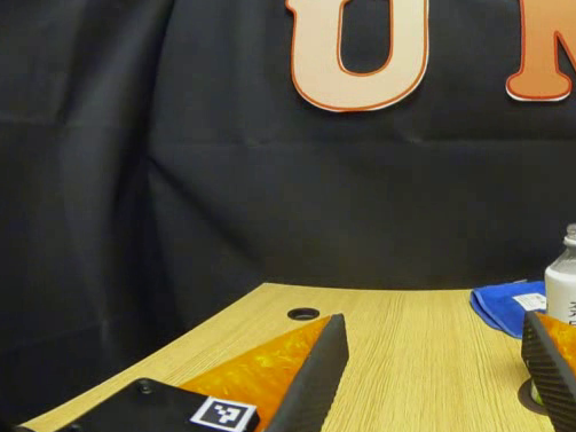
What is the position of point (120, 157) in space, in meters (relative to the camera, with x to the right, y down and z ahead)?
(-0.371, -0.118, 0.723)

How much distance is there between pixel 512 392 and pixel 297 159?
0.540m

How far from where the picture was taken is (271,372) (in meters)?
0.116

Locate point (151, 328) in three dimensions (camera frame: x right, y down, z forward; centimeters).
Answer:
(-33.9, 29.4, 77.9)

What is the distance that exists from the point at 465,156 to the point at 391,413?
46.3 cm

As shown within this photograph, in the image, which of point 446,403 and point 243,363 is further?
point 446,403

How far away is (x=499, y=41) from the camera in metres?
0.470

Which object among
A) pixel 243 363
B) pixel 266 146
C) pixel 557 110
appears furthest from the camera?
pixel 266 146

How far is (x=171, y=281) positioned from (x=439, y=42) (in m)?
0.817

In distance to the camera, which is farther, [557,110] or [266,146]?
[266,146]

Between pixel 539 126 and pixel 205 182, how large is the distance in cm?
65.3

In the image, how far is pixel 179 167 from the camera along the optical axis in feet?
2.541

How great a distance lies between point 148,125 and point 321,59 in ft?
1.437

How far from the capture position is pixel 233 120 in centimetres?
70.1

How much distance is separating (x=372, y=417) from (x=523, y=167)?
49.7cm

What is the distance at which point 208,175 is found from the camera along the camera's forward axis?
74.8cm

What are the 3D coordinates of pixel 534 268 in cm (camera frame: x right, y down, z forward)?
(43.4, 12.7, 55.3)

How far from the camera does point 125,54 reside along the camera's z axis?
697 mm

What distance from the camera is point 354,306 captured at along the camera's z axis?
24.69 inches

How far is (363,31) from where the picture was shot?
57.2 cm

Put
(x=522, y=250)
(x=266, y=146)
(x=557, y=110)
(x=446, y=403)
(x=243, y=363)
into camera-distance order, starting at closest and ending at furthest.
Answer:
(x=243, y=363) < (x=446, y=403) < (x=557, y=110) < (x=522, y=250) < (x=266, y=146)

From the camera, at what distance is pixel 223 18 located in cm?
69.1

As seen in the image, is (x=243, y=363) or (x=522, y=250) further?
(x=522, y=250)
